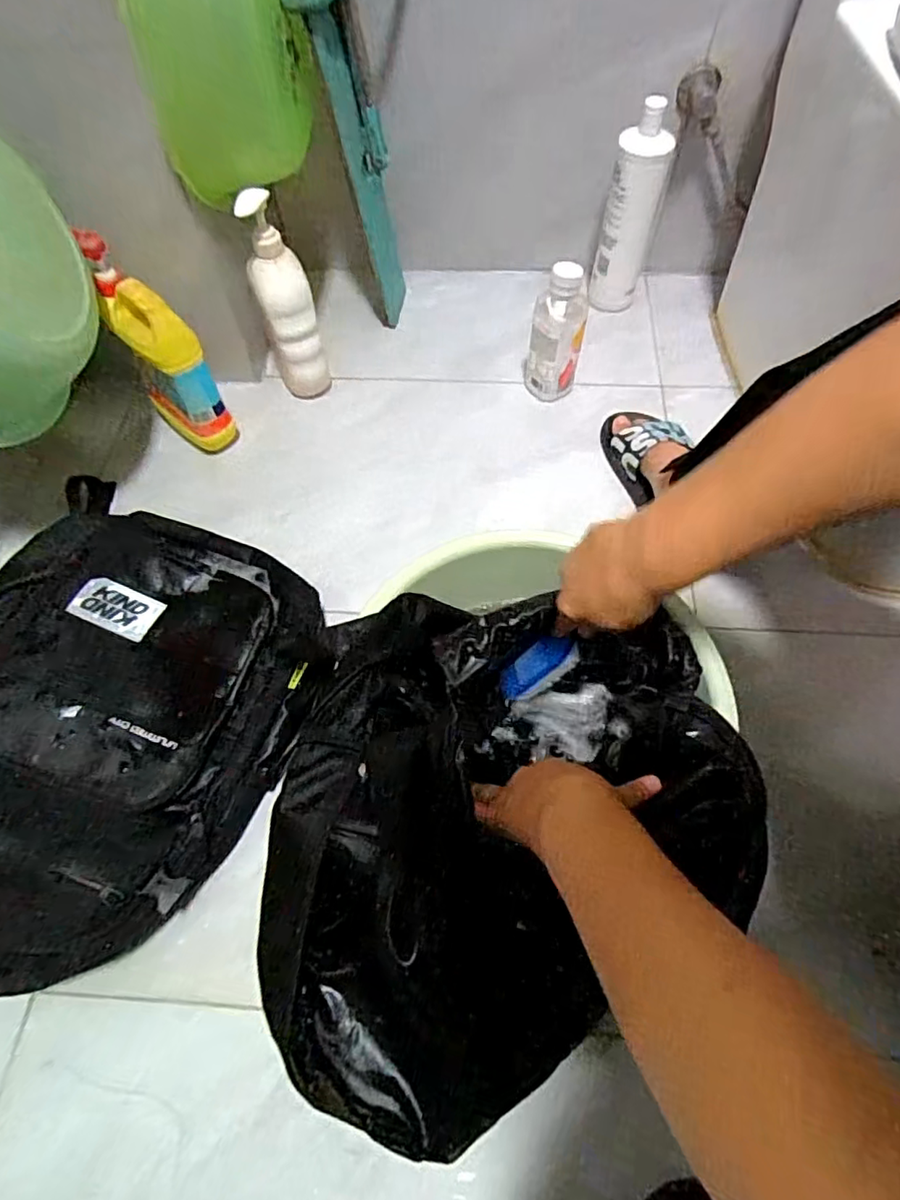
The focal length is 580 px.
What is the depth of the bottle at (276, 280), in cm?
78.1
